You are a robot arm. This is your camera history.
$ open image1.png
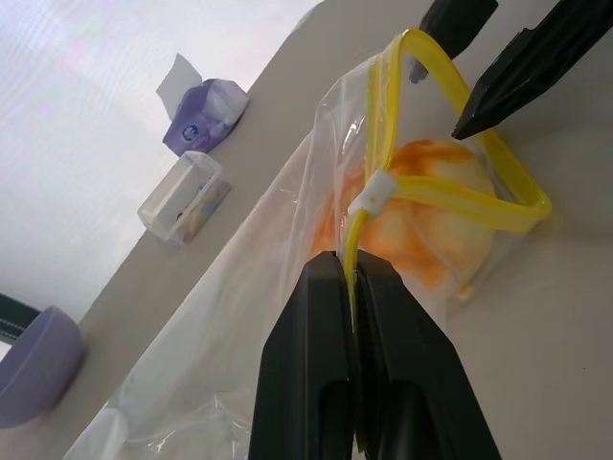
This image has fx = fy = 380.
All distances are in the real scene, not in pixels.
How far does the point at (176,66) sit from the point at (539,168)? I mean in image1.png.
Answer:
55.9 cm
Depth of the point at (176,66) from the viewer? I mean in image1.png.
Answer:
57.6 cm
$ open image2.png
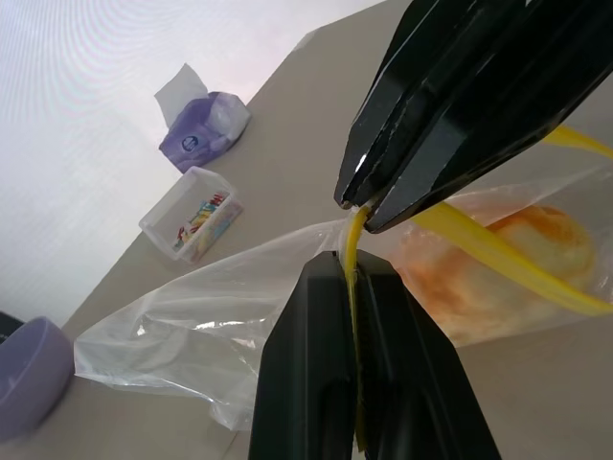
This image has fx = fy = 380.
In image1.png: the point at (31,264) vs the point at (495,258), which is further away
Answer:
the point at (31,264)
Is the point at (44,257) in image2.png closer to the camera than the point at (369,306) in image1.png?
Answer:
no
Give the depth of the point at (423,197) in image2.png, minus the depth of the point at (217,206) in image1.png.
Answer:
-34.9 cm
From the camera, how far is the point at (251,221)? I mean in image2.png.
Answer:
40.4 cm
